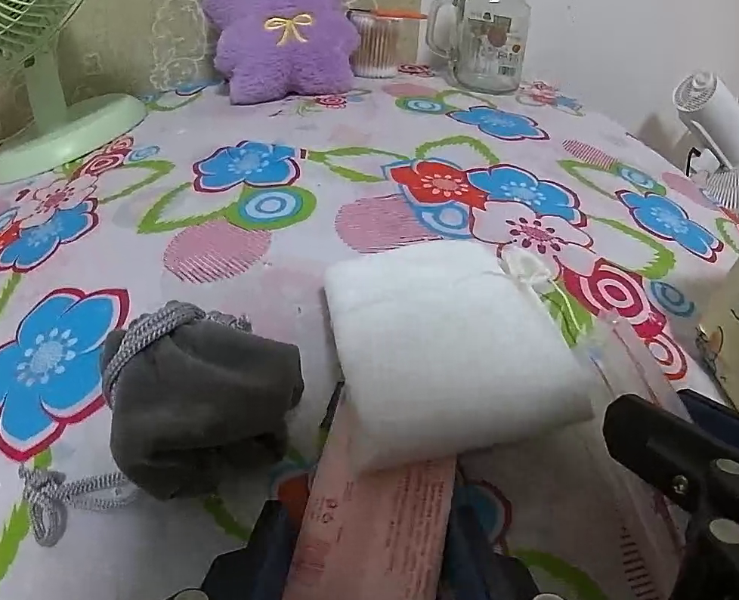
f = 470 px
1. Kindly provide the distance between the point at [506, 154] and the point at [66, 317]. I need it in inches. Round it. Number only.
12
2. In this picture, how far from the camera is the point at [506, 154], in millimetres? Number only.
322
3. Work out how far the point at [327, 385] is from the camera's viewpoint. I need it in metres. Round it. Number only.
0.16
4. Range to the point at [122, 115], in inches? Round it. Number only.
15
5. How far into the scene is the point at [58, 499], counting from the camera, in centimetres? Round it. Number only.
12
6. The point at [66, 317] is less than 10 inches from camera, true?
Yes.
